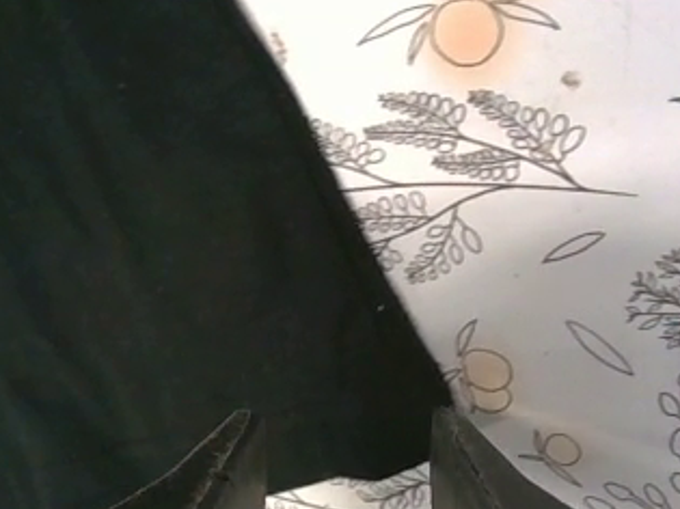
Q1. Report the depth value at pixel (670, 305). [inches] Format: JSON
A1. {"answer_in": 5.3}

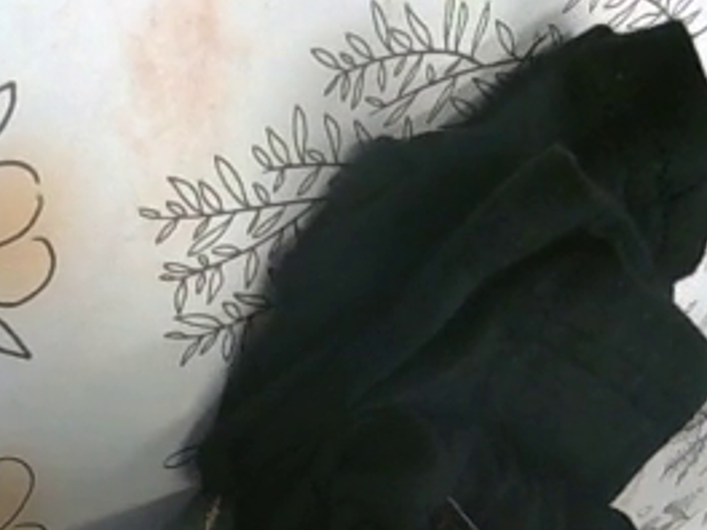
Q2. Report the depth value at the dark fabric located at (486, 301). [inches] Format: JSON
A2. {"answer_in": 5.5}

